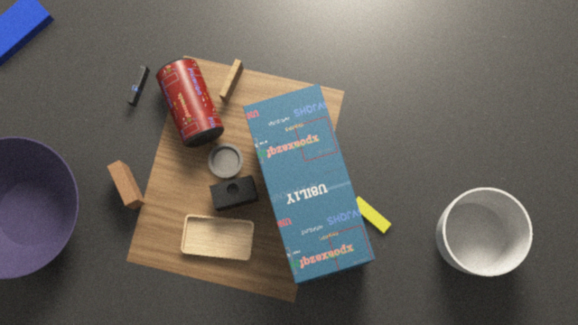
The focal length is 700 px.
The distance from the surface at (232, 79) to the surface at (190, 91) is 2.7 inches.
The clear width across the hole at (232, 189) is 0.7 inches.
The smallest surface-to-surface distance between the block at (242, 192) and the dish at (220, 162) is 0.4 inches.
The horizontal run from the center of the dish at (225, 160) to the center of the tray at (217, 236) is 4.6 inches.
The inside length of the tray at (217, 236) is 3.9 inches.
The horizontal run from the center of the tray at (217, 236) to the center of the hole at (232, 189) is 2.8 inches.
